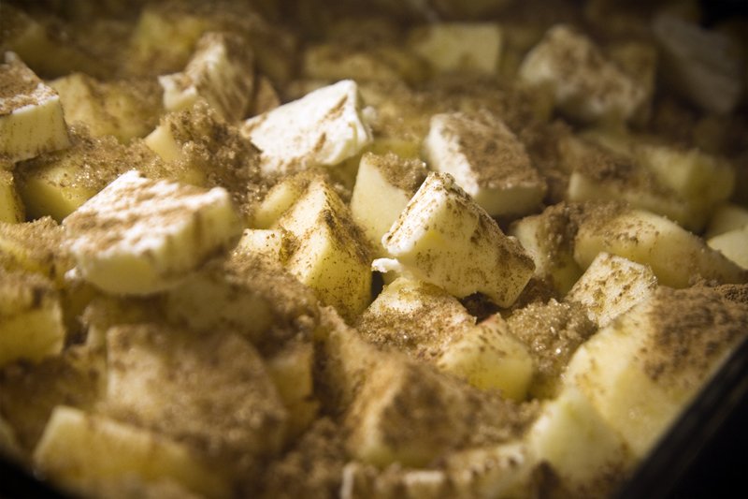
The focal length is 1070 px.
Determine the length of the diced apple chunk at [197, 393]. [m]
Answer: 0.026 metres
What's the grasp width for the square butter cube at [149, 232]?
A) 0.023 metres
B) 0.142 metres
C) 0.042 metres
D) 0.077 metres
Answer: A) 0.023 metres
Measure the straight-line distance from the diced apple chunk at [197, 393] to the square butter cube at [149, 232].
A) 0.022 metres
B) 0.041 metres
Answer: A) 0.022 metres
